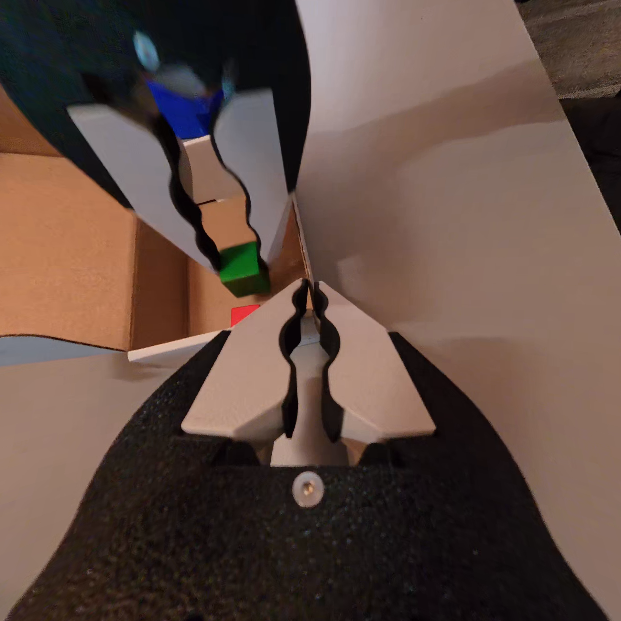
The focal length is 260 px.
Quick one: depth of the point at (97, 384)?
20.3 cm

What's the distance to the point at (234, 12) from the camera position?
7.1 cm

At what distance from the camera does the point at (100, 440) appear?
18.6 cm

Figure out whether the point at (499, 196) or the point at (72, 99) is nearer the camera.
The point at (72, 99)

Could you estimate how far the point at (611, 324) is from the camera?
14.7 cm

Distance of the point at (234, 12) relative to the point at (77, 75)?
5.2 cm

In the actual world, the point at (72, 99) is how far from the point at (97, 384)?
19.4 cm

